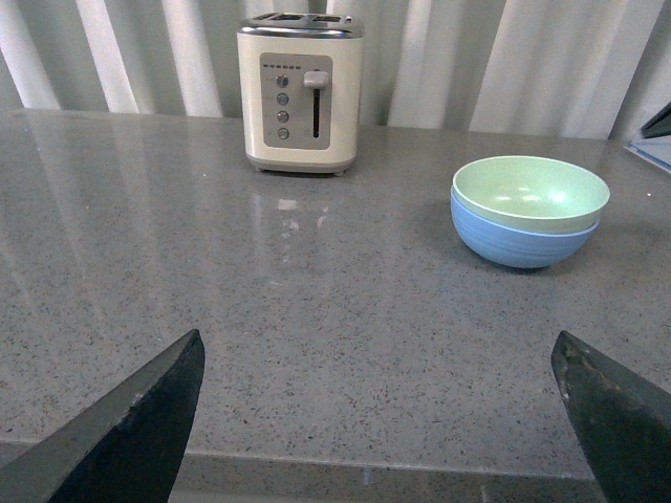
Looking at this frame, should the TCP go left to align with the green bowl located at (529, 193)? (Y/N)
N
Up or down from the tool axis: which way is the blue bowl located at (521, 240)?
In the gripper's own frame, pointing straight at the blue bowl located at (521, 240) requires the gripper to move down.
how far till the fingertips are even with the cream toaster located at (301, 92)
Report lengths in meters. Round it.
Something like 0.44 meters.
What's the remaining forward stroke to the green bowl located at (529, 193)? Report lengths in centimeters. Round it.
Close to 34 centimeters.
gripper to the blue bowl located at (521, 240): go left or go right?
Easy: right.
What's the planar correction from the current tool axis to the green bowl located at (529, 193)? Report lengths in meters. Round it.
Aligning the claw with the green bowl located at (529, 193) in the tool frame takes 0.20 meters right and 0.09 meters down.
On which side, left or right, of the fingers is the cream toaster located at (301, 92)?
For the cream toaster located at (301, 92), it's left.
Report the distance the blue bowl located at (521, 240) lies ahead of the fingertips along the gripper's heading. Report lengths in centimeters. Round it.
The blue bowl located at (521, 240) is 23 centimeters ahead.
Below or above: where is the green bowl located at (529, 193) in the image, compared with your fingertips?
The green bowl located at (529, 193) appears above the fingertips in the image.
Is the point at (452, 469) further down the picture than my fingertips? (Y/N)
Y.
